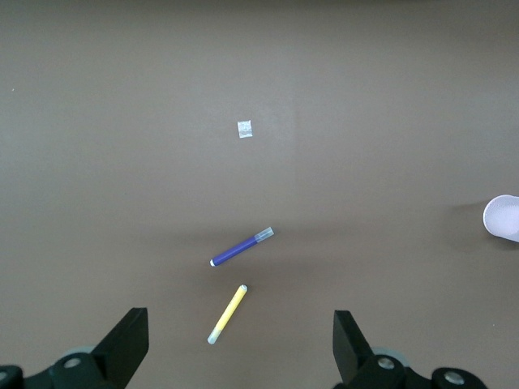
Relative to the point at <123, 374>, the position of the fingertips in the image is higher.
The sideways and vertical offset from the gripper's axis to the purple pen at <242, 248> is 0.027 m to the left and 0.070 m down.
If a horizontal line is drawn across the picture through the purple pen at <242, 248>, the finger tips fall below it.
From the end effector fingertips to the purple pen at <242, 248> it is 0.430 m.
